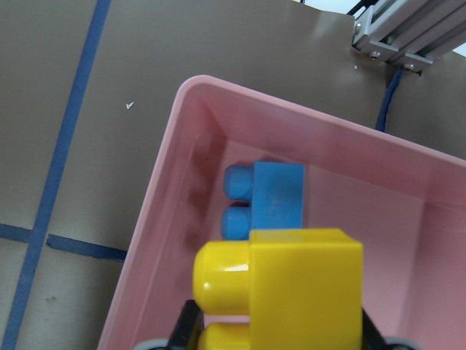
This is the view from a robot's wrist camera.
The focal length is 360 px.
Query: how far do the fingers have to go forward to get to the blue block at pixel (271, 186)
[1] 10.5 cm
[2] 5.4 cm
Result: 1
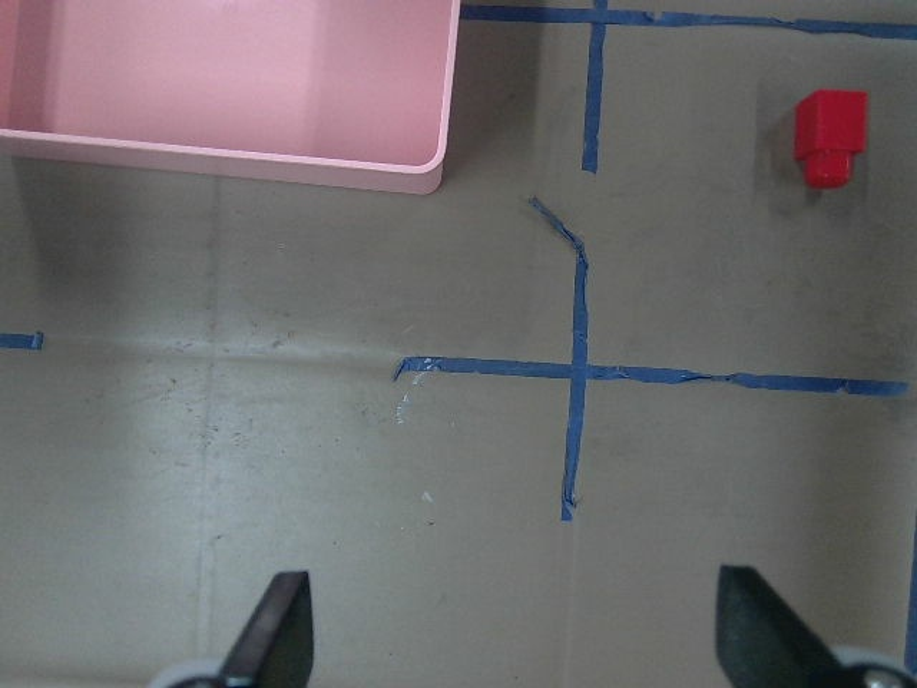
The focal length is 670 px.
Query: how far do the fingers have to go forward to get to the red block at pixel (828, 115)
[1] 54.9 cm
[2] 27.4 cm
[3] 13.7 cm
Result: 2
